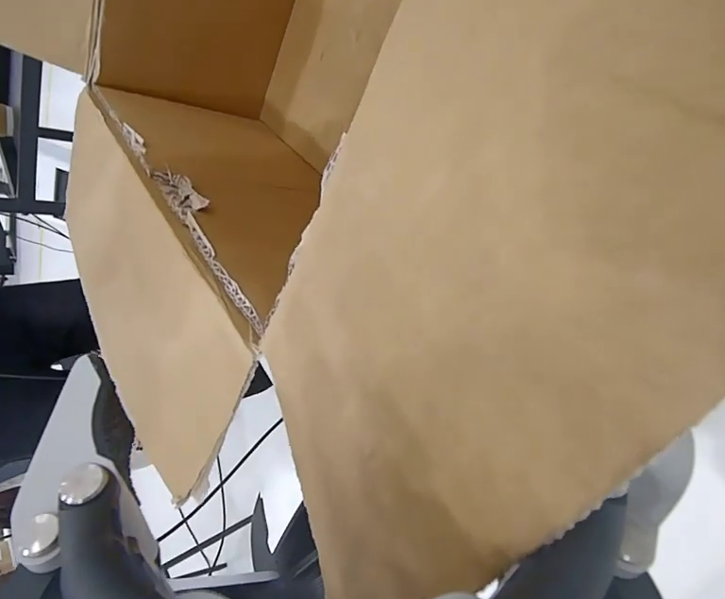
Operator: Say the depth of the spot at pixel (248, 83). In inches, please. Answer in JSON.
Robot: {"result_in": 15.5}
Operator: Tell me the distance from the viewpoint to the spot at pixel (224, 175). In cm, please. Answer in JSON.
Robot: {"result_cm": 29.9}
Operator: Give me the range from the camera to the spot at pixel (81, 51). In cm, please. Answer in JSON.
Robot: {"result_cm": 31.5}
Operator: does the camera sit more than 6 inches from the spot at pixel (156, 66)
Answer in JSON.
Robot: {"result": true}
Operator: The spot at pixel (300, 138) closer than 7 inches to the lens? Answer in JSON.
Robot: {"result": false}
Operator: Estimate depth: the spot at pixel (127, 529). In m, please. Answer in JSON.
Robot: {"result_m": 0.075}
